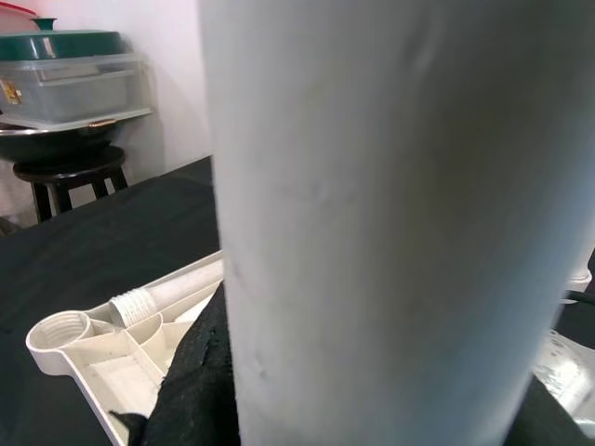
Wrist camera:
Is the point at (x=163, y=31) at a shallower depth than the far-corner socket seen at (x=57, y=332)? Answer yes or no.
No
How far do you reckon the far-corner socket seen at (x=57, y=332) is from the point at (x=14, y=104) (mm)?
About 689 millimetres, straight-line.
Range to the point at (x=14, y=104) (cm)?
79.3 centimetres.
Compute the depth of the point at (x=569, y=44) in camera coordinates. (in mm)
It's about 40 millimetres away.
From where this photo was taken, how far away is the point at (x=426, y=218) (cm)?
The depth is 4.6 centimetres.
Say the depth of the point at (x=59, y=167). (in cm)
89.8 centimetres, roughly.
